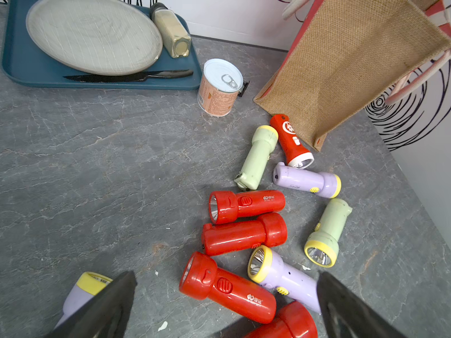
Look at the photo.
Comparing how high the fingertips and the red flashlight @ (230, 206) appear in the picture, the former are lower.
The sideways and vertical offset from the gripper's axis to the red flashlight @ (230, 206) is 0.01 m right and 0.07 m down.
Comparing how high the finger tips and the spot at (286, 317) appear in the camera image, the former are higher.
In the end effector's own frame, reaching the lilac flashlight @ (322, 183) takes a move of 0.18 m right, 0.09 m down and 0.24 m forward.
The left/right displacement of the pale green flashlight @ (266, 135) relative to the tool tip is 0.07 m right.
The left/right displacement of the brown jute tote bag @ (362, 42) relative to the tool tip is 0.21 m right.
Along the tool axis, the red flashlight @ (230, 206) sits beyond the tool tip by 0.15 m.
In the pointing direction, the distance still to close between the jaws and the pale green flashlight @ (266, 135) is 0.27 m.
